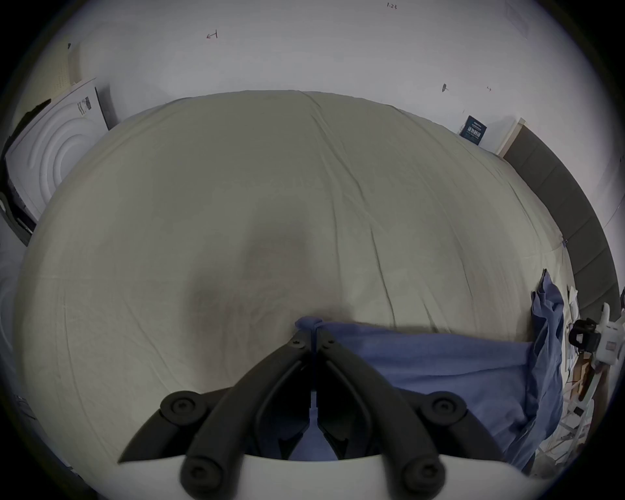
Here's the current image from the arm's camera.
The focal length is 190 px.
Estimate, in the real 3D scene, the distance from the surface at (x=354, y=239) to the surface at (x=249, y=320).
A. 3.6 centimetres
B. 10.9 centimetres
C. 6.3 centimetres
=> B
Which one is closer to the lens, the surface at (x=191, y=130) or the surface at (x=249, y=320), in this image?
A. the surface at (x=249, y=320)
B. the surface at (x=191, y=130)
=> A
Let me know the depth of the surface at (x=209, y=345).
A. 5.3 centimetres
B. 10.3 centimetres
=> B
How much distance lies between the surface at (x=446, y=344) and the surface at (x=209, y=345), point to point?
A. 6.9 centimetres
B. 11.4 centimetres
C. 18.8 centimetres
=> C
